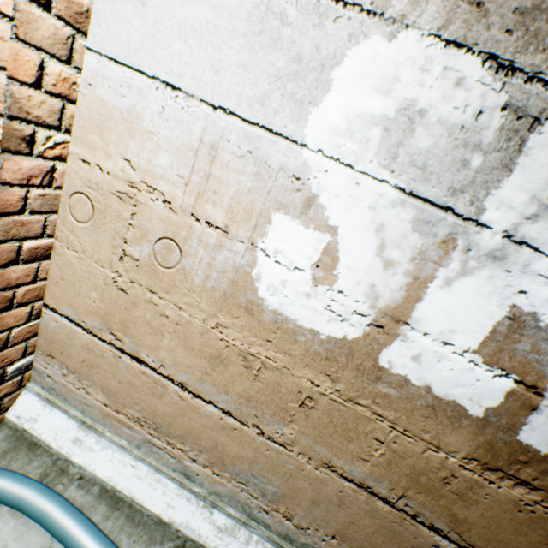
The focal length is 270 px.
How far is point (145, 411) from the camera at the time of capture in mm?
1181

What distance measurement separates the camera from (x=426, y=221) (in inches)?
29.7

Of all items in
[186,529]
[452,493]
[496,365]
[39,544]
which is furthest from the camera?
[186,529]

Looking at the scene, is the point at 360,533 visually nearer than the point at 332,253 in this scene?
No

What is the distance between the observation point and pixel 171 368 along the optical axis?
3.58ft

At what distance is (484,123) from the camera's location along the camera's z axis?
0.68m

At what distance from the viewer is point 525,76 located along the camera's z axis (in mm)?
637

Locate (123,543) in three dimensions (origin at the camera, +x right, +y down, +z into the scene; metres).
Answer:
(-0.59, 1.07, 1.08)

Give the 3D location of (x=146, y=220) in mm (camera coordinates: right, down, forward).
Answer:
(-445, -187, 960)

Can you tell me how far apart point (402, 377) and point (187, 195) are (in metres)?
0.91

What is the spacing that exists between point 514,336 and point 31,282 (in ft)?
5.44

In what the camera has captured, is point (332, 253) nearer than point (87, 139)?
Yes

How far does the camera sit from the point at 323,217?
82cm

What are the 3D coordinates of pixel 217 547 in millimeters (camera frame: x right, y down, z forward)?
(-236, 1152, 1153)

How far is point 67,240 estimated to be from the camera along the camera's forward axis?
106 cm

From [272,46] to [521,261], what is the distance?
2.89ft

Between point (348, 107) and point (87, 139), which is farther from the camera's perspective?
point (87, 139)

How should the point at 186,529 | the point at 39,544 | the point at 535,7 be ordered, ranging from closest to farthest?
the point at 535,7 → the point at 39,544 → the point at 186,529

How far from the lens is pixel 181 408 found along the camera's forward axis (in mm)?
1129

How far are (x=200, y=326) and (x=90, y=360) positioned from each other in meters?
0.58

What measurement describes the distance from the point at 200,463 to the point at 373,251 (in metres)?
1.13

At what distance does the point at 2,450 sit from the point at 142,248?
111cm

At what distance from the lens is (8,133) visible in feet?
2.58
